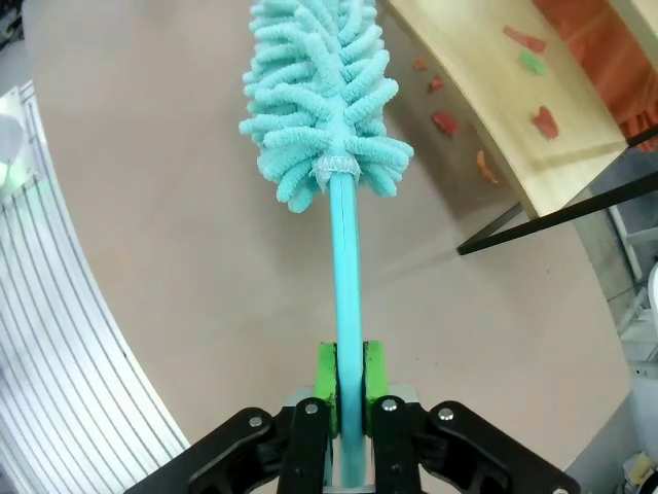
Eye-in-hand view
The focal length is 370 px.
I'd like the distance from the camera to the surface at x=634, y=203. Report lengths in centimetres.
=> The surface at x=634, y=203 sits about 155.4 cm away.
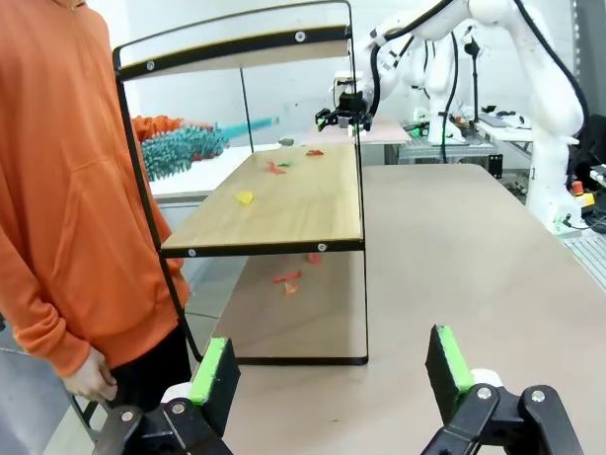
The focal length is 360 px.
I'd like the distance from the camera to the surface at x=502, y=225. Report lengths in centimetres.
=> The surface at x=502, y=225 sits about 64.6 cm away.
